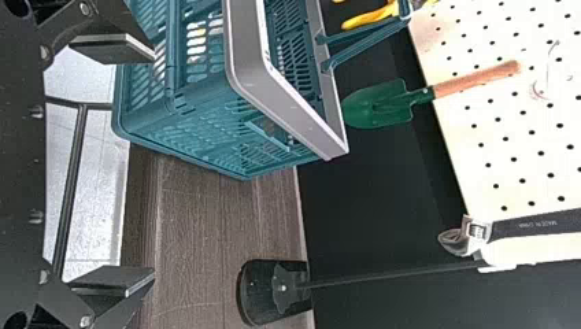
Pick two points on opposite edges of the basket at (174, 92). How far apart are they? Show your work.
Physical span ≈ 24.5 cm
Edges: (115, 89), (335, 89)
Span in the image = 335 − 115 = 220 px
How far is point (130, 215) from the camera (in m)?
0.297
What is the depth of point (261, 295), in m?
0.383
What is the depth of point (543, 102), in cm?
38.7
